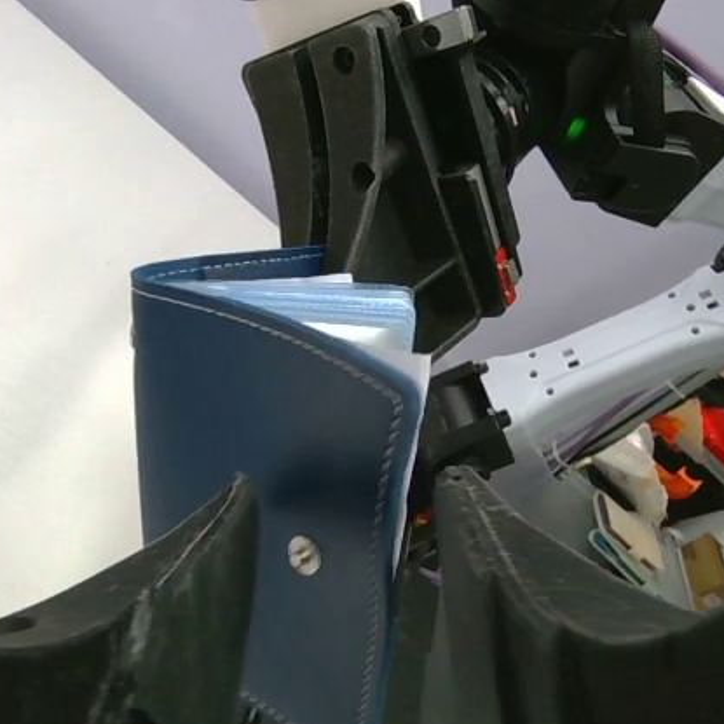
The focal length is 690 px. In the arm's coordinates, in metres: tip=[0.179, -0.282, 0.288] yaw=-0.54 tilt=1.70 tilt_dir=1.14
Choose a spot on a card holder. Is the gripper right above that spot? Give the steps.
Card holder: pixel (245, 388)
Going straight down, the gripper lands at: (350, 481)
Gap right in the picture ≈ -0.027 m
Gap up in the picture ≈ 0.013 m
Picture right, in the arm's axes = (cos(yaw), sin(yaw)) = (cos(-0.54), sin(-0.54)) = (0.858, -0.514)
Picture up, in the arm's axes = (-sin(yaw), cos(yaw)) = (0.514, 0.858)
Move = gap right × picture right + gap up × picture up = -0.027 × (0.858, -0.514) + 0.013 × (0.514, 0.858) = (-0.016, 0.025) m
Target = tip + move = (0.179, -0.282) + (-0.016, 0.025) = (0.163, -0.257) m
Distance to move = √((-0.016)² + 0.025²) = 0.030 m
Lined up (within 0.02 m)? 0.030 ≥ 0.02, so no
